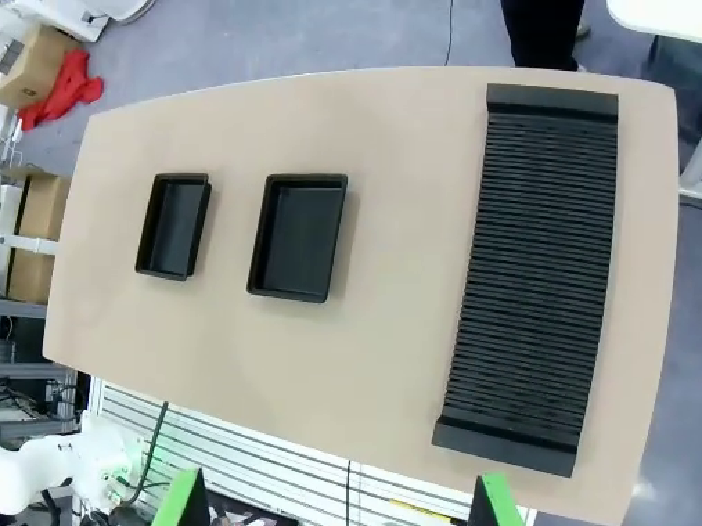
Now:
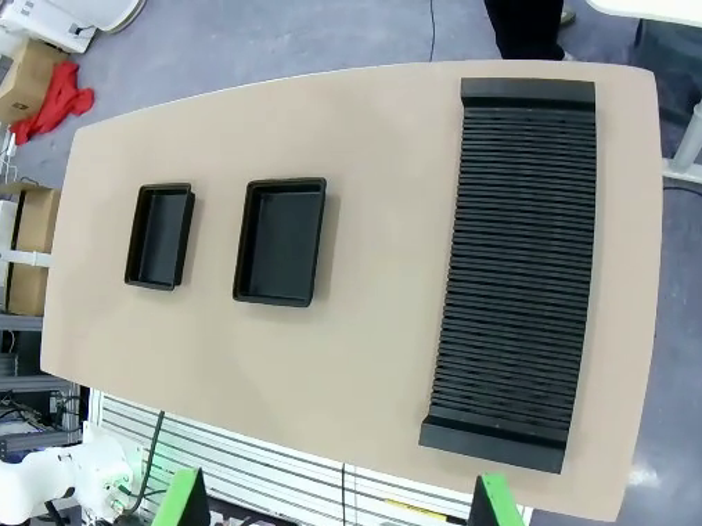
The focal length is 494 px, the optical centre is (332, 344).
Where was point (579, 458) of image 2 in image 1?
[588, 463]
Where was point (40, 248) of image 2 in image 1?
[44, 235]
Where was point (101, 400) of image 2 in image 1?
[102, 389]
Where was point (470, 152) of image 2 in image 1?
[493, 157]
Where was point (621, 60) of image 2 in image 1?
[635, 75]
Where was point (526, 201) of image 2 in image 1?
[547, 208]
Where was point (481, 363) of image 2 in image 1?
[496, 365]
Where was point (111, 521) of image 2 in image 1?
[107, 512]
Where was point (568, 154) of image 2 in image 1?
[589, 164]
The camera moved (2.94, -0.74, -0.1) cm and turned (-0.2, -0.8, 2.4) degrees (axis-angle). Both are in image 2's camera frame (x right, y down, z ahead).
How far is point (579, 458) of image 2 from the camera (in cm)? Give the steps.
Same point in image 1: (588, 463)
Lens distortion: too large to triangulate
Depth: about 54.7 cm
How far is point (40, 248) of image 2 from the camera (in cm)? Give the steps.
Same point in image 1: (44, 235)
Lens distortion: too large to triangulate
Depth: about 192.7 cm
